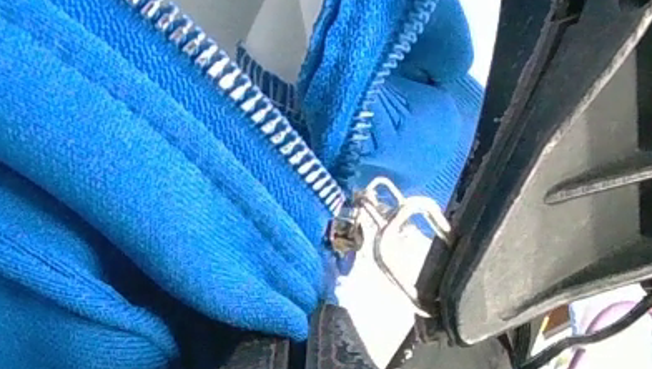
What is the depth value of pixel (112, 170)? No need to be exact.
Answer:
10 cm
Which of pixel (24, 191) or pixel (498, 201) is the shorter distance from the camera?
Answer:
pixel (24, 191)
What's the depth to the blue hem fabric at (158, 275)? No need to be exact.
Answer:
10 cm
